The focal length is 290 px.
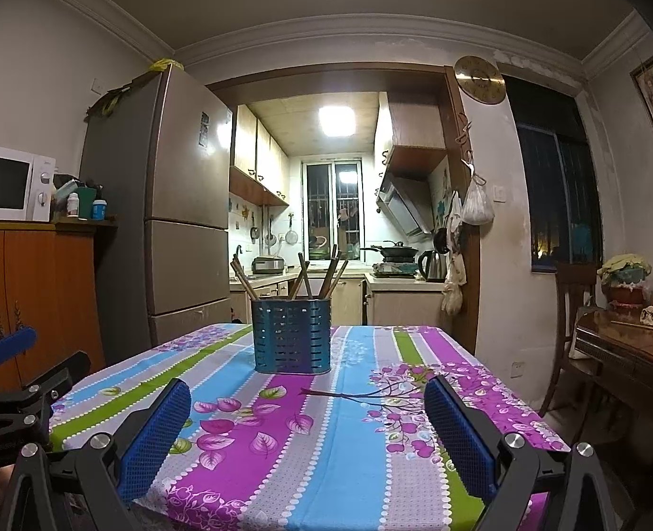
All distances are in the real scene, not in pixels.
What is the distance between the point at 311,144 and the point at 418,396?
3387 millimetres

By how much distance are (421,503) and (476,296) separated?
4.690ft

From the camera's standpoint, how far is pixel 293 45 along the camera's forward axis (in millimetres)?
1501

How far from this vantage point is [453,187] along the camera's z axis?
1.628m

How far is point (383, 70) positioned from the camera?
145.3 centimetres

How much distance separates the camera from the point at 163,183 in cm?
94.5

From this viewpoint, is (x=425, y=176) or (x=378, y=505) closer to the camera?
(x=378, y=505)

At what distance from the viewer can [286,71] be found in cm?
150.5

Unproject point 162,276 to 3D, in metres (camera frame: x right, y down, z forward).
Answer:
(-0.594, 0.030, 0.943)

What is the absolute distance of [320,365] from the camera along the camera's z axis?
515 mm

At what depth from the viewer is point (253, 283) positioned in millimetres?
2027

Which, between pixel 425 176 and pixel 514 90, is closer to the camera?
pixel 514 90

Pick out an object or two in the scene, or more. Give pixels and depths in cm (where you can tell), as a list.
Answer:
- orange cabinet [8,293]
- fridge [174,217]: 101.3 cm
- blue slotted holder [291,336]: 51.1 cm
- chair [572,312]
- dark wooden side table [629,350]

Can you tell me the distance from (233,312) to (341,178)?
8.359 feet

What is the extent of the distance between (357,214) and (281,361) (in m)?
3.409

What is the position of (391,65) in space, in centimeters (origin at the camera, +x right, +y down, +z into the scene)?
(40.7, -120.9, 143.1)

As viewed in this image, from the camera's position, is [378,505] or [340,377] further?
[340,377]

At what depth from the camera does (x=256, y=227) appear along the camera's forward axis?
3.510 meters
